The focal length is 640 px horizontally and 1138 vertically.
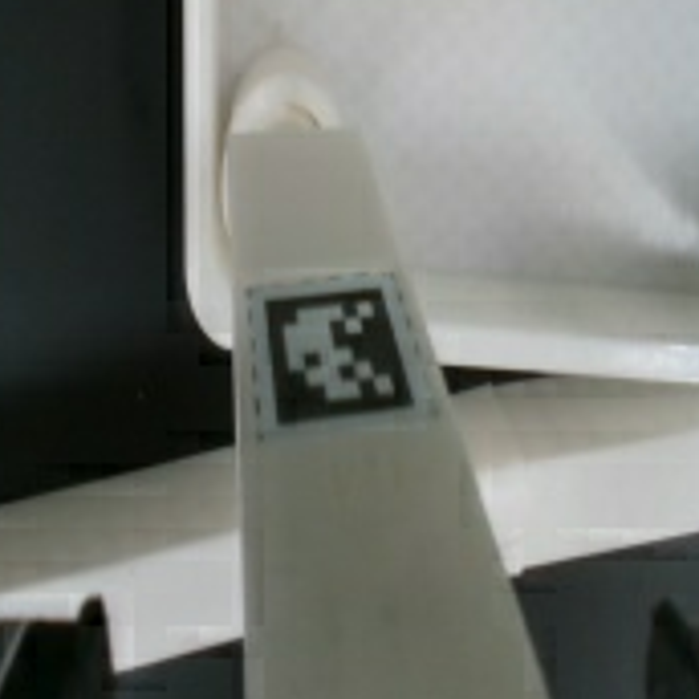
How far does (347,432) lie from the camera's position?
90 mm

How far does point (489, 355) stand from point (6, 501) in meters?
0.155

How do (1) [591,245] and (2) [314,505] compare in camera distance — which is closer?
(2) [314,505]

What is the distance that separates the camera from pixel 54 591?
182 mm

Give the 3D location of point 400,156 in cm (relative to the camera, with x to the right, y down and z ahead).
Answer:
(1.5, -3.3, 19.3)

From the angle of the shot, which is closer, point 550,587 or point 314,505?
point 314,505

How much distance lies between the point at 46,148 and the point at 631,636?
0.736 feet

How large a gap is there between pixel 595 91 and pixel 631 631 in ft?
0.395

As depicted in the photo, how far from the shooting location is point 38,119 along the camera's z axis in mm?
181

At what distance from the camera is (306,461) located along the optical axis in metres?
0.087

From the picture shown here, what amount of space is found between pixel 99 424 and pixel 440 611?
0.157 m

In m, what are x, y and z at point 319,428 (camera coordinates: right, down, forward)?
(-0.004, 0.006, 0.090)

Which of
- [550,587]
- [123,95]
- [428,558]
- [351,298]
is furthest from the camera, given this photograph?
[550,587]

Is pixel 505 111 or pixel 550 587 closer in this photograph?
pixel 505 111

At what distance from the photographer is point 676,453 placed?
0.644ft

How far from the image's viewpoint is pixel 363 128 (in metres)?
0.190

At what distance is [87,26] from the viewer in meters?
0.177

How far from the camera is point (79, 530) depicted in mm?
194

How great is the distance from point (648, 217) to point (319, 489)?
0.527 feet

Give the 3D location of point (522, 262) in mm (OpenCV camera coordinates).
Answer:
(55, -16, 205)

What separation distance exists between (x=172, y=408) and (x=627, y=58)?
0.153 m

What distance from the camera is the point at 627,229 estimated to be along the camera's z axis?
0.206 m

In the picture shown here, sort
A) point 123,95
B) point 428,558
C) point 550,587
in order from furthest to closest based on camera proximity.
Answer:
point 550,587 → point 123,95 → point 428,558
